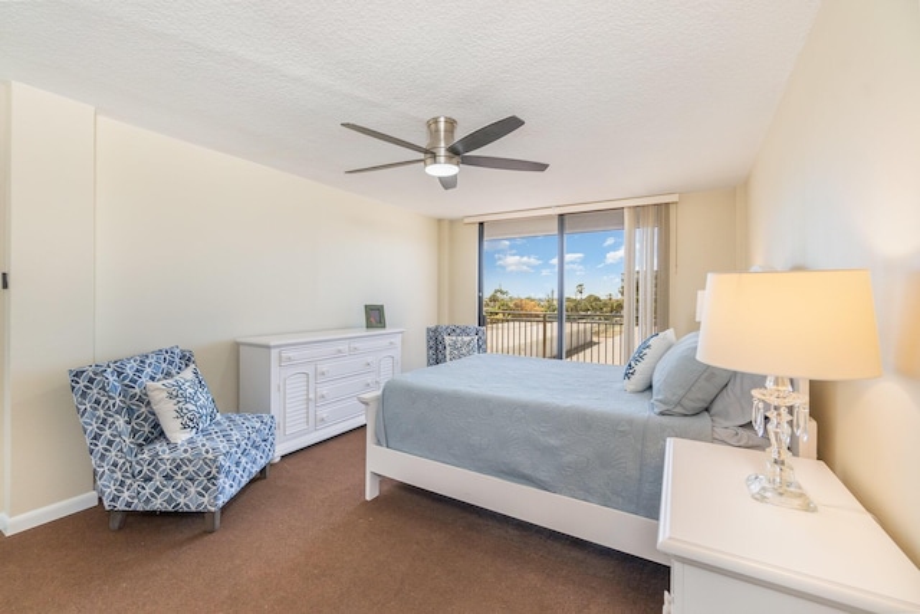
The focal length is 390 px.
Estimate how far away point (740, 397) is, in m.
1.70
